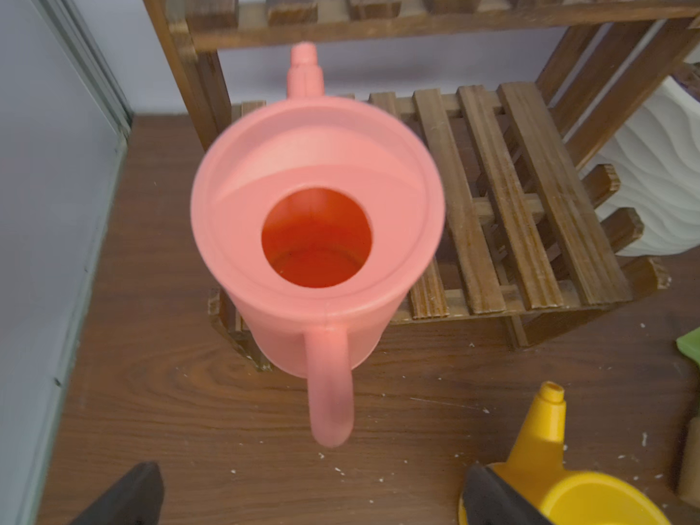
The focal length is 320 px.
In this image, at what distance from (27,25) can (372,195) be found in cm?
49.6

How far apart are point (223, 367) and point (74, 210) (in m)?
0.30

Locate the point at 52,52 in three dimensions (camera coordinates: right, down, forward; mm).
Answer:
(-378, -249, 383)

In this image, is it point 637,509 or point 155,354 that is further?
point 155,354

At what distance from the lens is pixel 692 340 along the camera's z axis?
42.9 cm

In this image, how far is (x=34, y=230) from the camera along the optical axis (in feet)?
1.11

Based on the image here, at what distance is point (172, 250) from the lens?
420mm

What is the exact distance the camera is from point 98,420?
1.027 ft

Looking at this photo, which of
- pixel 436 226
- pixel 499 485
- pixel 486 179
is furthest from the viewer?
pixel 486 179

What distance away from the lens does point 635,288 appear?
0.27 meters

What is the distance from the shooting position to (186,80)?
0.18m

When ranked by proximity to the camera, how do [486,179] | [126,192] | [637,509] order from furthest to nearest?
1. [126,192]
2. [486,179]
3. [637,509]

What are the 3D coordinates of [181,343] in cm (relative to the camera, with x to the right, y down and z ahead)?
(-20.3, 9.2, 36.3)

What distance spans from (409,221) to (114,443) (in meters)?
0.38

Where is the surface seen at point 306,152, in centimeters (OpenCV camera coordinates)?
(-1.9, -4.2, 13.6)

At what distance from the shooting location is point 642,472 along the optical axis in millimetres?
361

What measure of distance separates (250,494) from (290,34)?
0.36 m

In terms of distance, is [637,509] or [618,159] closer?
[637,509]

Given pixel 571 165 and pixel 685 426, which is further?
pixel 685 426

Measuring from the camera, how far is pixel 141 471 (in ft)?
0.25

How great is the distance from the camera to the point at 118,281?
389mm

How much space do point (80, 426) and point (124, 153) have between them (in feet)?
1.26

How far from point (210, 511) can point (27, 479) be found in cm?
20.4
